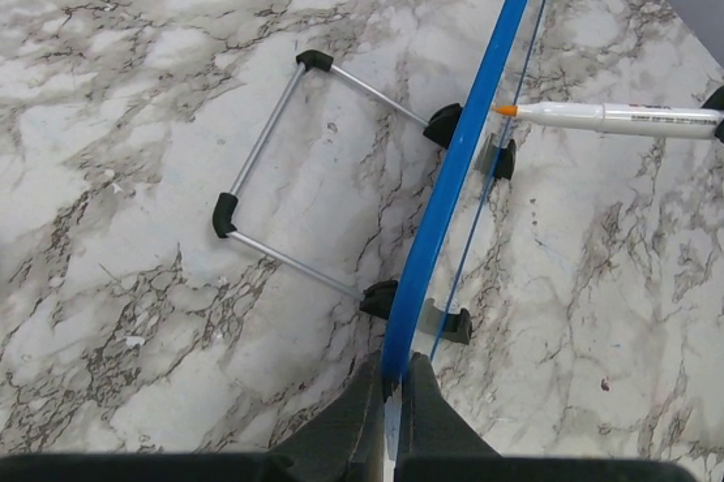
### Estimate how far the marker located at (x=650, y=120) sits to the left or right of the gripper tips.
right 8.4 cm

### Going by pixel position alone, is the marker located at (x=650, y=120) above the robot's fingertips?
yes

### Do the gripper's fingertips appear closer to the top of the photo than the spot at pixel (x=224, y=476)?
yes

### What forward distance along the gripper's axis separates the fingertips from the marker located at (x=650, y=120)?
7.6 cm

